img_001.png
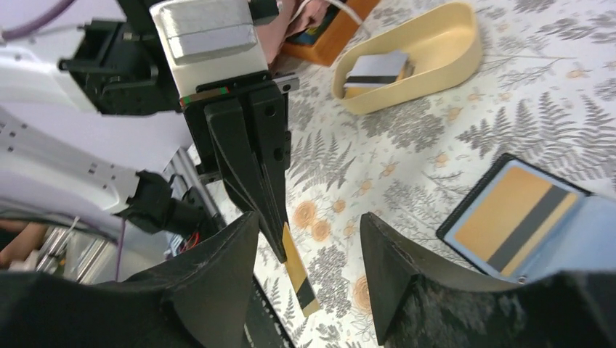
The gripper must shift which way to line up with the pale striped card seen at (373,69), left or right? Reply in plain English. To line up with the pale striped card seen at (373,69), the gripper must shift right.
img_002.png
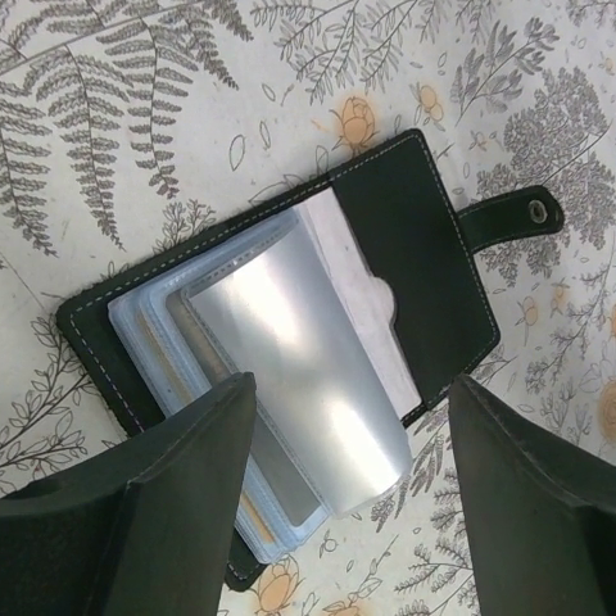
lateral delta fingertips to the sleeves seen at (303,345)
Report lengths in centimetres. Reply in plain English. The arm's lateral step to align the jaws with the sleeves seen at (303,345) is 1.6 centimetres left.
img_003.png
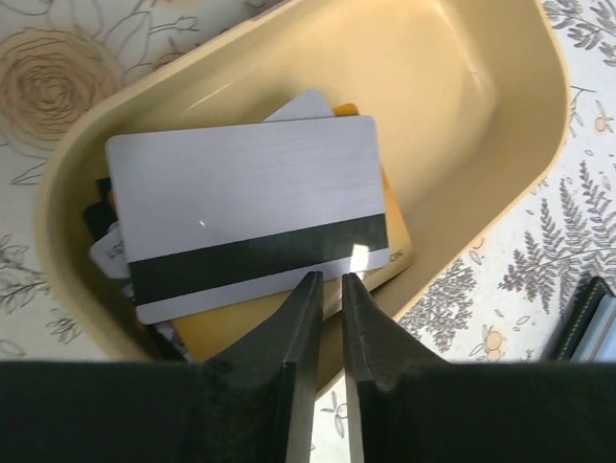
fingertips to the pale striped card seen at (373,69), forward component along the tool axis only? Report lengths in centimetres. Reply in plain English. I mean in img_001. Depth-wise, along the approach, the pale striped card seen at (373,69) lies in front of the fingers by 30.4 centimetres.
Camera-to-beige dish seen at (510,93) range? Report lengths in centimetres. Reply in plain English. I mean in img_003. The beige dish seen at (510,93) appears at a camera distance of 19.8 centimetres.
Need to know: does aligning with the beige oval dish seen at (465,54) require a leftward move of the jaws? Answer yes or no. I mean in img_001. No.
